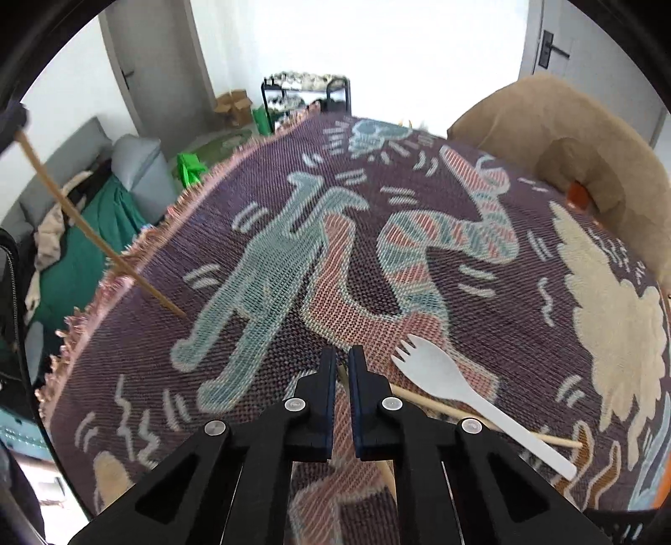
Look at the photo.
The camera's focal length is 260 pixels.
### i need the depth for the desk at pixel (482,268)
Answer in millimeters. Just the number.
184

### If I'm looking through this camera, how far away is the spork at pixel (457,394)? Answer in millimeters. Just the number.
132

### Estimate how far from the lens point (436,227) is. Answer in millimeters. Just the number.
205

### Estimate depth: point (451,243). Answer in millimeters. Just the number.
198

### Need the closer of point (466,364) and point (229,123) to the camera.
point (466,364)

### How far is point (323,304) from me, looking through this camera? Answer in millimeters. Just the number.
175

